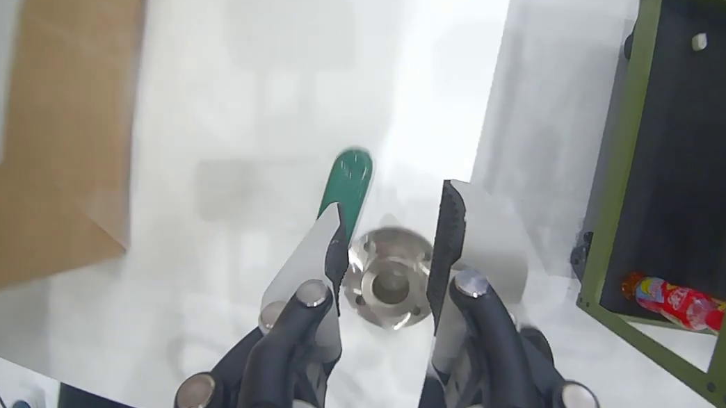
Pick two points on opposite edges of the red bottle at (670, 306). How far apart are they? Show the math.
Physical size ≈ 6.0 cm
Edge pixels: (666, 319), (678, 285)
Size in pixels = √((678 - 666)² + (319 - 285)²) = 36 px
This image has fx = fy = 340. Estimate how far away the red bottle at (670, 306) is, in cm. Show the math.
Distance = focal length × physical size / size in pixels = 340 × 6.0 / 36 = 56.7 cm
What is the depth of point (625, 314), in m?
0.644
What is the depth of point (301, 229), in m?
0.188
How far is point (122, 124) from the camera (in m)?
0.175
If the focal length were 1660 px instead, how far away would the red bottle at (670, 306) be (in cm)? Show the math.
Distance = focal length × physical size / size in pixels = 1660 × 6.0 / 36 = 276.7 cm
